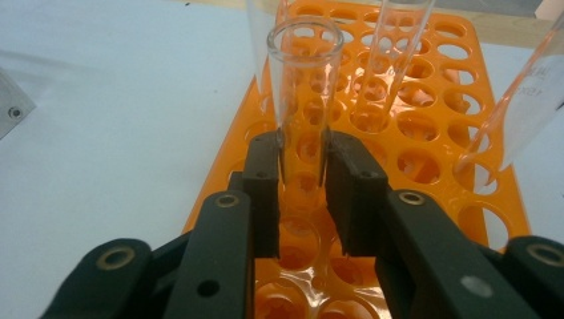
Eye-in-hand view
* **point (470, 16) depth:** 32.2 cm.
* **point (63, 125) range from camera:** 20.2 cm.
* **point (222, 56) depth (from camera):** 24.6 cm.
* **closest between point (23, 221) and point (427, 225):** Point (427, 225).
